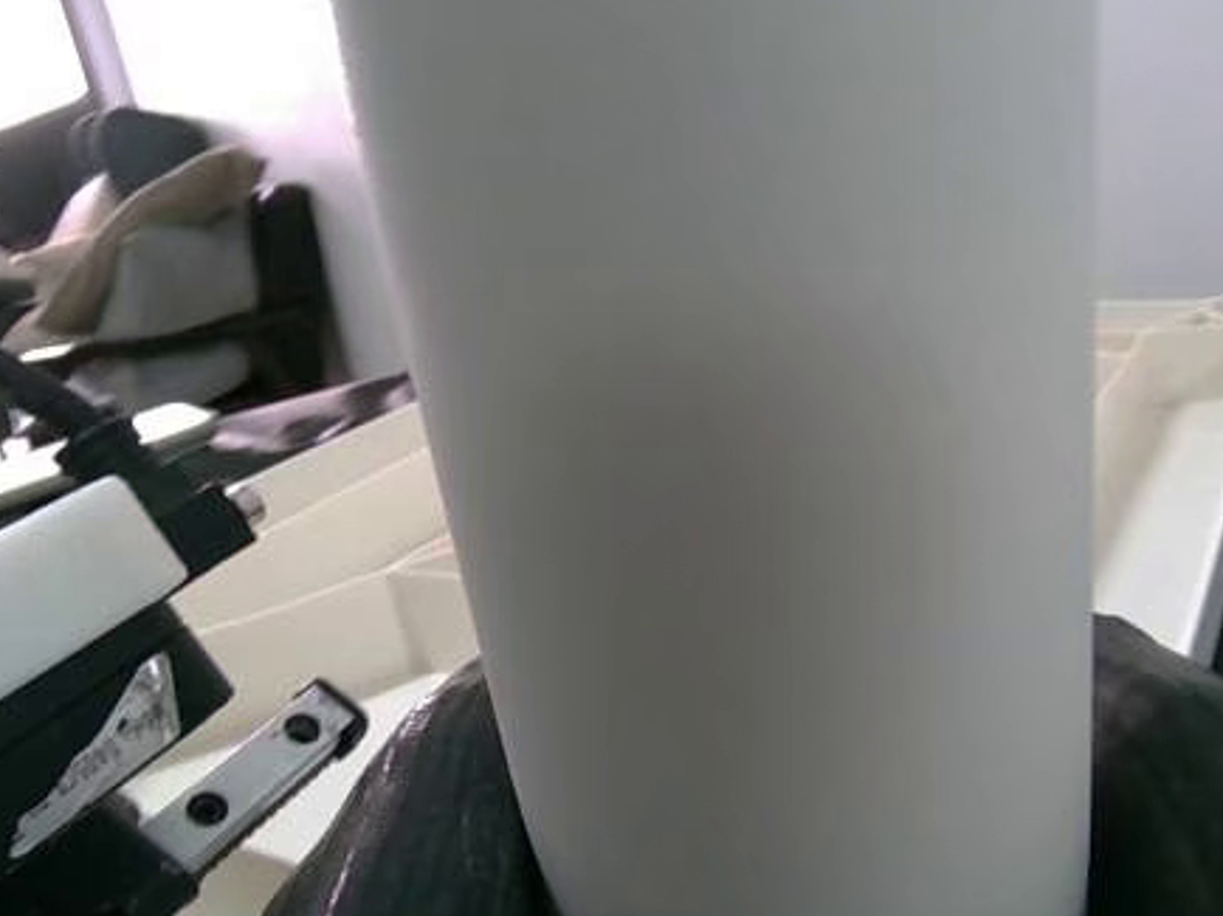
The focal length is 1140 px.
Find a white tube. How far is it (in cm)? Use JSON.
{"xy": [731, 176], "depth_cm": 5.4}
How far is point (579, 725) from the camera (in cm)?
6.1
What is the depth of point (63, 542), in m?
0.118
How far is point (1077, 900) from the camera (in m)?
0.067
